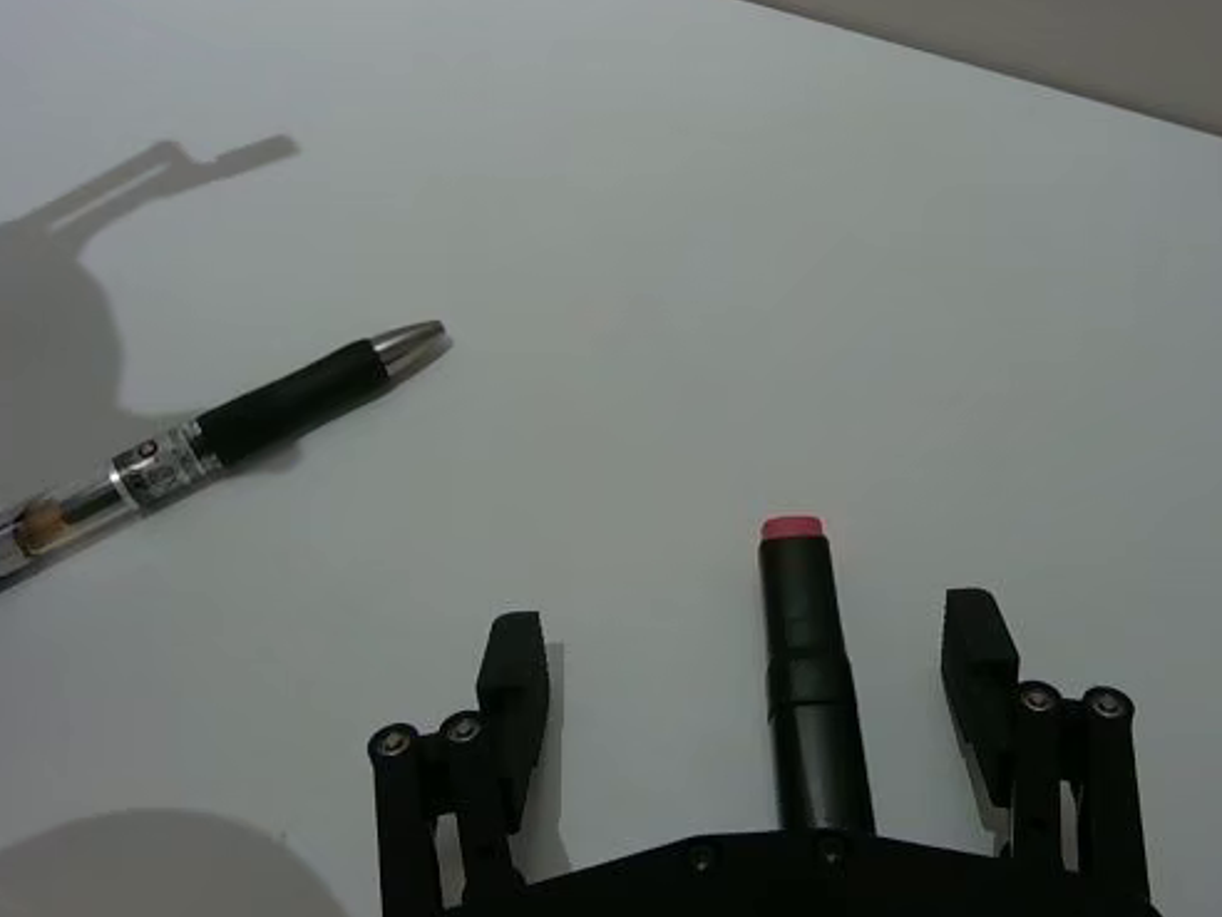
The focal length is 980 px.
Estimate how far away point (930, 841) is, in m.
0.172
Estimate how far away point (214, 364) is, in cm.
22.8
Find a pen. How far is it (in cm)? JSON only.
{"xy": [185, 458], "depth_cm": 20.3}
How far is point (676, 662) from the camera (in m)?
0.191
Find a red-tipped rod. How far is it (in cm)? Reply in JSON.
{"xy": [823, 789], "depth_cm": 16.4}
